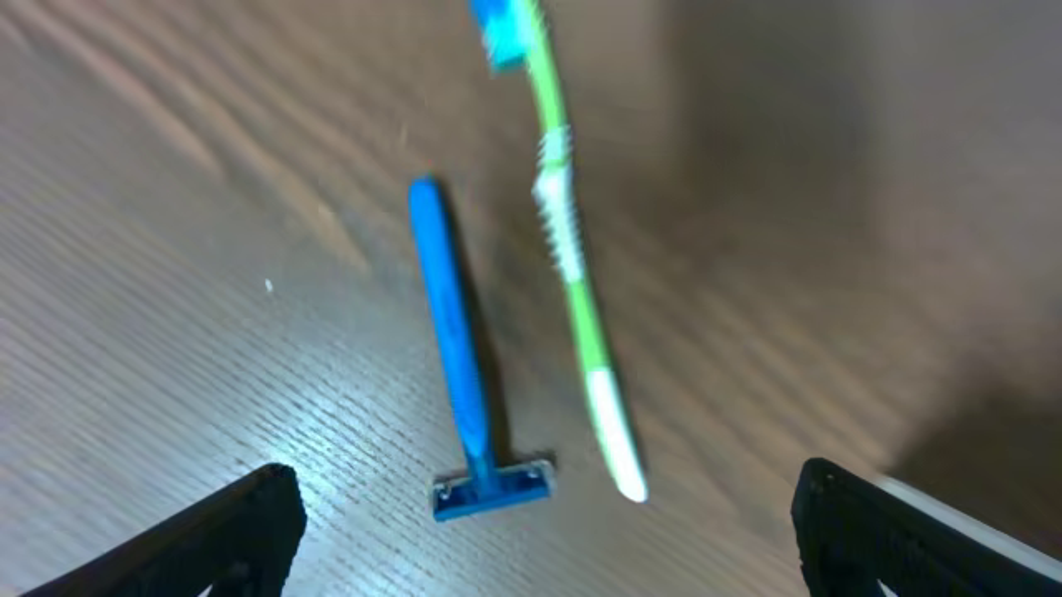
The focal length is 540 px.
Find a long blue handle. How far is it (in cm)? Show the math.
Location: (433, 239)
Opposite edges: (420, 179), (487, 480)
Span in the image = sqrt((487 - 420)^2 + (480 - 179)^2) = 308 px
Actual span ≈ 10.2 cm
Depth = focal length * actual span / span in the image = 540 * 10.2 / 308 = 17.9 cm
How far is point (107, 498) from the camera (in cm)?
18.4
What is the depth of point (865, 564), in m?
0.077
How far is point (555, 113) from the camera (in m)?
0.183
